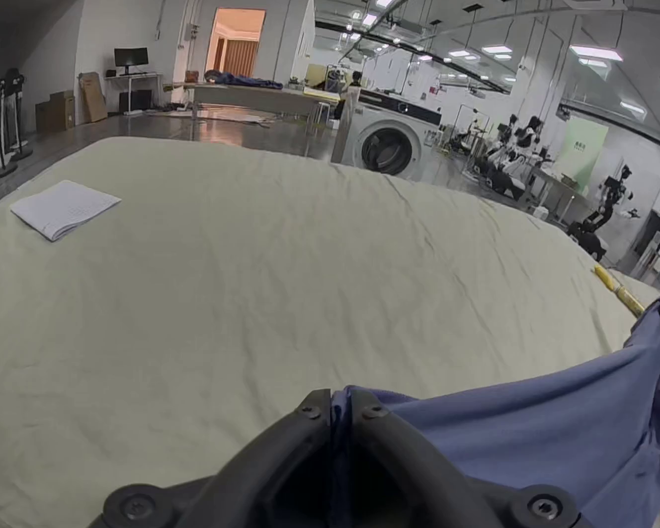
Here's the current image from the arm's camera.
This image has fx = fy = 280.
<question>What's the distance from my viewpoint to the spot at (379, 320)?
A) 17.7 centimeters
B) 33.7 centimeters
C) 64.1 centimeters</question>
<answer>B)</answer>
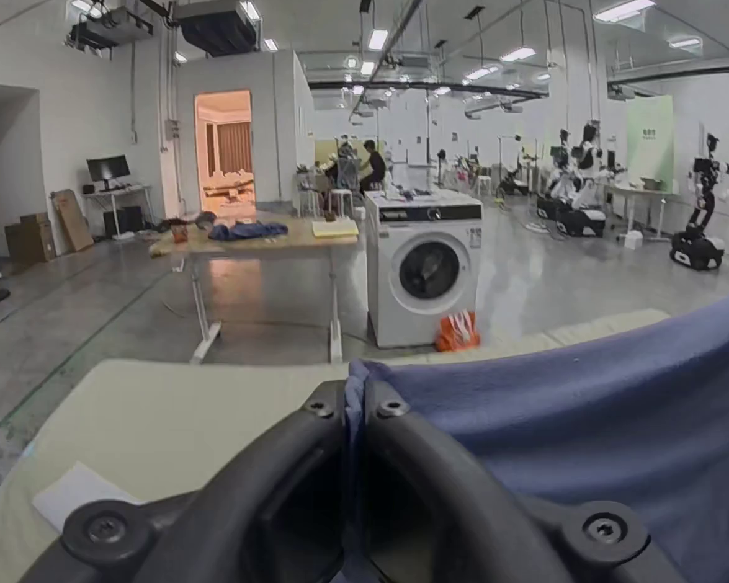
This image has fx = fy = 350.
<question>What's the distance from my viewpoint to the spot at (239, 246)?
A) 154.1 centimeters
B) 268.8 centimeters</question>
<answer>A)</answer>
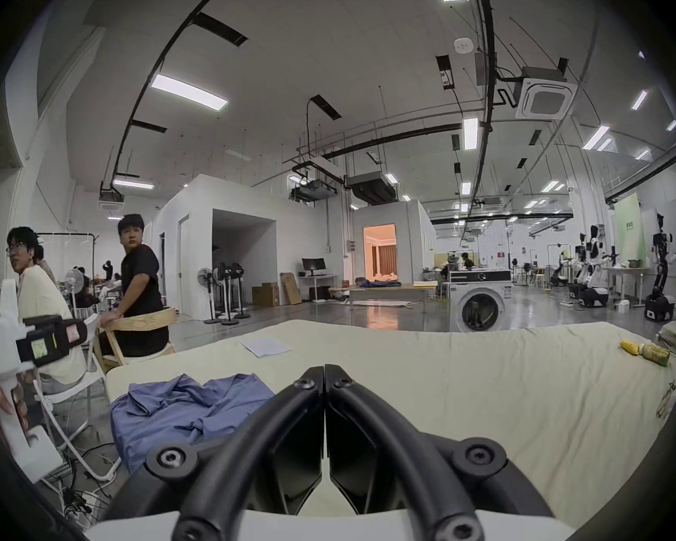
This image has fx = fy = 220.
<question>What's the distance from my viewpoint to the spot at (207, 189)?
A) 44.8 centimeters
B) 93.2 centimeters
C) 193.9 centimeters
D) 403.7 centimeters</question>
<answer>D)</answer>
